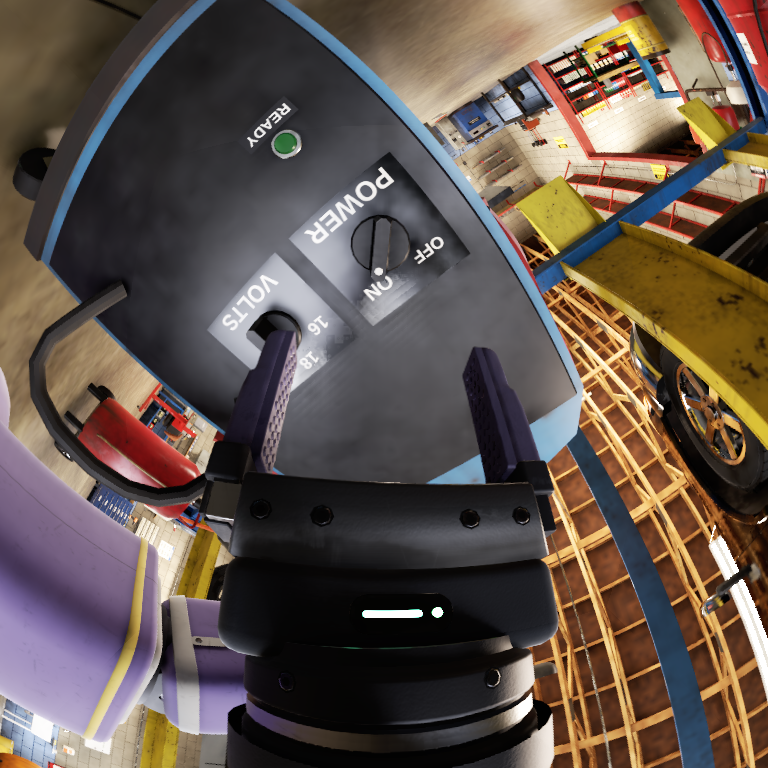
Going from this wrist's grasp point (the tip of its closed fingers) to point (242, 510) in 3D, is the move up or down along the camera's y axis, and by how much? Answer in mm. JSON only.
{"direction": "down", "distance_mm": 38}

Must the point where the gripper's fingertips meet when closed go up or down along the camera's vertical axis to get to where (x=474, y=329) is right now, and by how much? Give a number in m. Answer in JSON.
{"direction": "up", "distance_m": 0.033}

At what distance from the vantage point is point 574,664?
226.5cm

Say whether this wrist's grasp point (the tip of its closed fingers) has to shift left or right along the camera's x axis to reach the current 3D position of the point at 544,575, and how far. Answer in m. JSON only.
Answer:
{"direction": "right", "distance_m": 0.034}

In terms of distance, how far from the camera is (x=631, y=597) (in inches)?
97.61

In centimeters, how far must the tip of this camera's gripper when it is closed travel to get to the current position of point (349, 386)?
16.7

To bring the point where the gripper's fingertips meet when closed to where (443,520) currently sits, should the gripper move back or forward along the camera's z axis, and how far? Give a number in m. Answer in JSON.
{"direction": "back", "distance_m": 0.065}

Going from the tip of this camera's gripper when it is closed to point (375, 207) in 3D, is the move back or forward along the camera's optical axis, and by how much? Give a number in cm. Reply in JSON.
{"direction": "forward", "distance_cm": 7.7}

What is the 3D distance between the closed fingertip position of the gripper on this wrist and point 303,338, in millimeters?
152

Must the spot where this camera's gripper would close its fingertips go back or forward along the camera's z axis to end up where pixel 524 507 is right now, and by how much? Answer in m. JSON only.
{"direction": "back", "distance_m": 0.061}

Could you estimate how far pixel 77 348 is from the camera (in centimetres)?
78.8

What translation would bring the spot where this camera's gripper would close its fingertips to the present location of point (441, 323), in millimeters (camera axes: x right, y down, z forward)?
(47, -37, 130)

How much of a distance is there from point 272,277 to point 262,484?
0.675 ft

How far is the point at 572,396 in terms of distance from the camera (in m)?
0.306

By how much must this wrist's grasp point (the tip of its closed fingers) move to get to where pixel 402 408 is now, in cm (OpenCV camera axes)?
(1.7, 3.5, 17.9)

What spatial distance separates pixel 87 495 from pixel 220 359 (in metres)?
7.225

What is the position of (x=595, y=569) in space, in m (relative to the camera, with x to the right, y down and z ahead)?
(2.636, 2.312, 3.056)

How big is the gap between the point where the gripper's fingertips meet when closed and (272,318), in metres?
0.149

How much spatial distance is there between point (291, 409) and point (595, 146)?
10.801 metres

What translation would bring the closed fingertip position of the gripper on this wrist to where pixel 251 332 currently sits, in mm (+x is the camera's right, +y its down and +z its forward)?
(-96, -25, 95)
